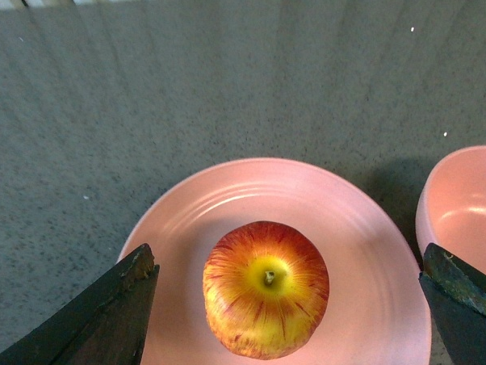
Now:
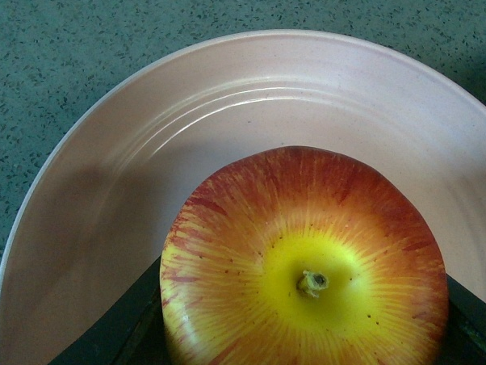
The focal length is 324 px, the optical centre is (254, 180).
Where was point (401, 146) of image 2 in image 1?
[331, 222]
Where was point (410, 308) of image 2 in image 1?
[308, 282]
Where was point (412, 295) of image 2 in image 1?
[308, 277]
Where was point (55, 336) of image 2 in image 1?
hidden
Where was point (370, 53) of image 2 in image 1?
[311, 170]
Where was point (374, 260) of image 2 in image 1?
[293, 265]
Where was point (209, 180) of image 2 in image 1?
[224, 237]
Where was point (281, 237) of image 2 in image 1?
[255, 258]
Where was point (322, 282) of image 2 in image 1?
[272, 274]
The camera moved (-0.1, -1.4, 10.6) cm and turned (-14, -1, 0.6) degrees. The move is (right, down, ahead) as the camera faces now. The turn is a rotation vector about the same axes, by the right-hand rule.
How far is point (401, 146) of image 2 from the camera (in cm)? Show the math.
Match in image 1: (331, 222)
Lens distortion: small
With the camera's turn undone = (331, 222) rotated by (14, 1, -0.6) degrees = (337, 142)
Shift in x = 337 - 401 = -64 px
Pixels from centre = 337 - 254 = 83 px
Depth = (focal length × move right - pixels from centre × move ahead) / shift = (324 × (-0.1) - 83 × 10.6) / (-64) = (-32.4 - 879.8) / (-64) = -912.2 / (-64) = 14.3 cm
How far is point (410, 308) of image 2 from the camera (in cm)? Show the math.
Match in image 1: (308, 282)
Lens distortion: small
With the camera's turn undone = (308, 282) rotated by (14, 1, -0.6) degrees = (312, 199)
Shift in y = 199 - 308 = -109 px
Pixels from centre = 199 - 180 = 19 px
Depth = (focal length × move down - pixels from centre × move ahead) / shift = (324 × (-1.4) - 19 × 10.6) / (-109) = (-453.6 - 201.4) / (-109) = -655 / (-109) = 6.0 cm
